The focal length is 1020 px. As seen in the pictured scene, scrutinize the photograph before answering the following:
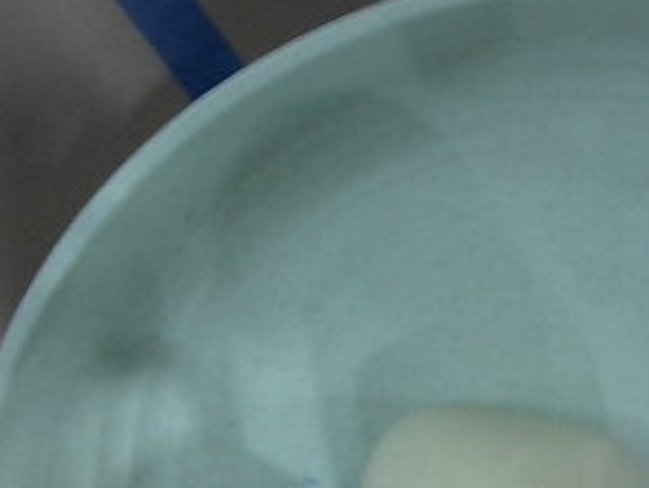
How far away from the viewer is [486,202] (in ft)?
0.570

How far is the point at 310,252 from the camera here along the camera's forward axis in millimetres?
176

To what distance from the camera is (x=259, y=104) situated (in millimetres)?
150

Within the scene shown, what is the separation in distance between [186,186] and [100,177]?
0.91 inches

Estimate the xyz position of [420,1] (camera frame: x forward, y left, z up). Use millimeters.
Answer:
(141, -13, 34)

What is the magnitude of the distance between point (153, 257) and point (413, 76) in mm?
51

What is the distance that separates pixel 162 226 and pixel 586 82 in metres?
0.071

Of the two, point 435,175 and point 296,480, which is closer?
point 435,175

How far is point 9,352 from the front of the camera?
0.513 feet

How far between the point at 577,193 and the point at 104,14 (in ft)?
0.275

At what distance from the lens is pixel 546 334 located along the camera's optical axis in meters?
0.183

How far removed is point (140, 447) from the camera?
0.186m

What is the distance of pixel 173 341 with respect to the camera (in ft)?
0.587

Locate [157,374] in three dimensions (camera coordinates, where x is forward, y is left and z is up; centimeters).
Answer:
(18.1, 2.9, -2.2)

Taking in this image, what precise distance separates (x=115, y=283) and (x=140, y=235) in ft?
0.033

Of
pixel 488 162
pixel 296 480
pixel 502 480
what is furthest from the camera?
pixel 296 480

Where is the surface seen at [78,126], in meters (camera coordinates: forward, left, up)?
(0.171, 0.040, 0.019)

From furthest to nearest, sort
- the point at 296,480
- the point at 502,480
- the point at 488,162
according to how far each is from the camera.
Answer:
the point at 296,480, the point at 488,162, the point at 502,480

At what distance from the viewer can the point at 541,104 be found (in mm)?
165

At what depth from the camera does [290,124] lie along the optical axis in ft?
0.519

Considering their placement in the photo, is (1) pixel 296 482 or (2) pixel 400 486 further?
(1) pixel 296 482

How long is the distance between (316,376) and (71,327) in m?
0.045
